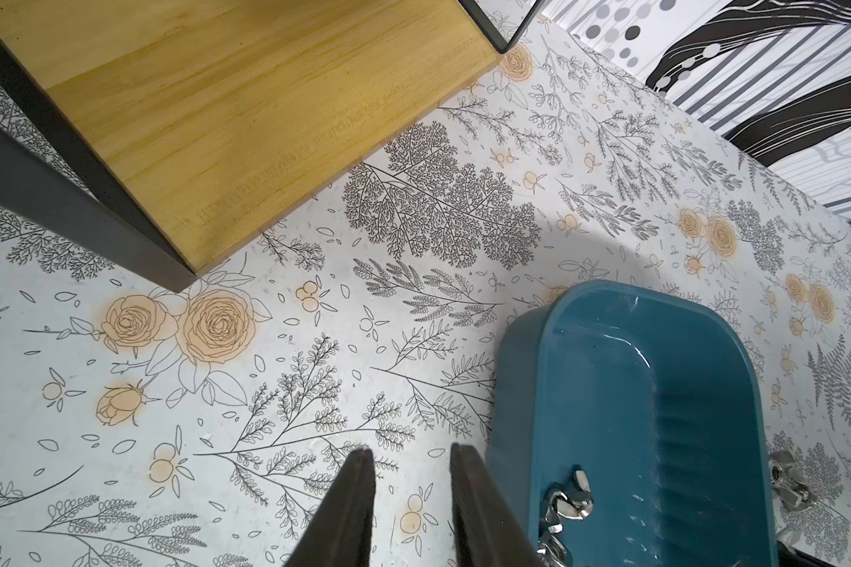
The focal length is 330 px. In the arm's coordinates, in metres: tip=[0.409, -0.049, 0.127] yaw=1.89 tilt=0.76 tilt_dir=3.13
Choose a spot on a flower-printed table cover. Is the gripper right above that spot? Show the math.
Flower-printed table cover: pixel (148, 423)
Going straight down, the gripper lands at: (350, 406)
Gap right in the image ≈ -0.103 m
Gap up in the image ≈ -0.004 m
Image right, in the arm's axes = (cos(yaw), sin(yaw)) = (cos(1.89), sin(1.89)) = (-0.314, 0.949)
Image up, in the arm's axes = (-sin(yaw), cos(yaw)) = (-0.949, -0.314)
Move = gap right · image right + gap up · image up = -0.103 · (-0.314, 0.949) + (-0.004) · (-0.949, -0.314) = (0.036, -0.096) m
Goal = tip + move = (0.409, -0.049) + (0.036, -0.096) = (0.445, -0.145) m
Length of the move = √(0.036² + (-0.096)²) = 0.103 m
Lined up (within 0.02 m)? 0.103 ≥ 0.02, so no
